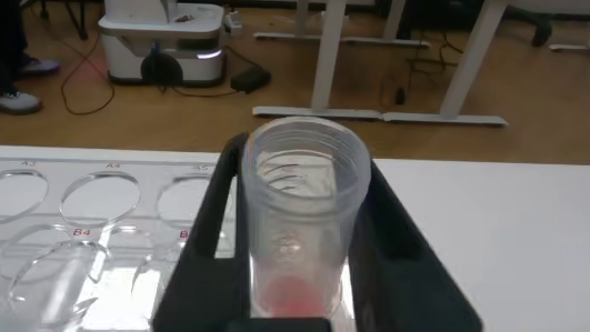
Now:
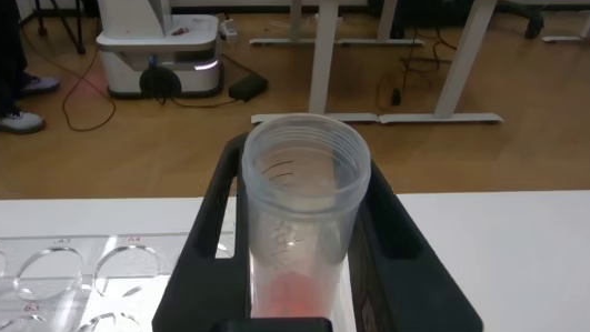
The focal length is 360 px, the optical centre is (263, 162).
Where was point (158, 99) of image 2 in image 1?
[159, 86]
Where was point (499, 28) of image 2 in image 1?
[506, 34]
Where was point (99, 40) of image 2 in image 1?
[101, 23]
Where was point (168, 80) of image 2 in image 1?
[170, 68]
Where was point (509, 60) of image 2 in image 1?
[515, 66]
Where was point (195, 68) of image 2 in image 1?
[197, 56]
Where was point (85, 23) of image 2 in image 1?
[88, 9]
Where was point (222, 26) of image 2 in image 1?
[227, 18]
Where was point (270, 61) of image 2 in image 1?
[274, 55]
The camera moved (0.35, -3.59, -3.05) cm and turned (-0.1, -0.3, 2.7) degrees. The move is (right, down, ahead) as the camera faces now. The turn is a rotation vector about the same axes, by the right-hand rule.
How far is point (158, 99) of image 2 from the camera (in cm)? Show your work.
In image 1: (159, 86)
Lens distortion: small
Without the rotation = (159, 86) rotated by (0.1, 0.3, -2.7) degrees = (158, 90)
Parallax in y = 90 - 99 = -9 px, too small to triangulate
Depth ≈ 181.3 cm
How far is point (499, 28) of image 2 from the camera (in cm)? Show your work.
In image 1: (506, 34)
Lens distortion: small
Without the rotation = (506, 34) rotated by (0.1, 0.3, -2.7) degrees = (503, 21)
Parallax in y = 21 - 28 = -7 px, too small to triangulate
Depth ≈ 269.6 cm
